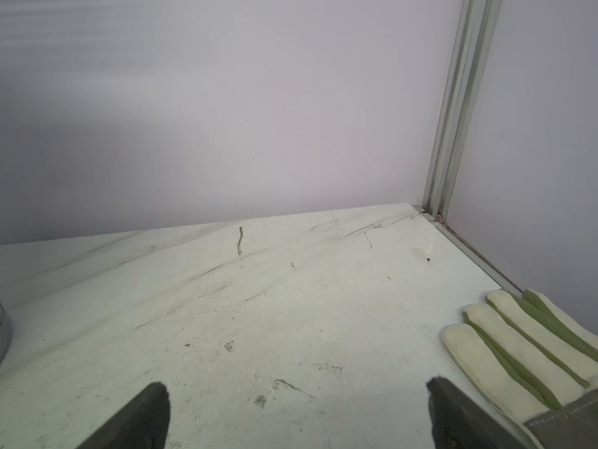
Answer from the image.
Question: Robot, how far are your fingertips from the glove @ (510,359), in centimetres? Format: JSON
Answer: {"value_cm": 20.5}

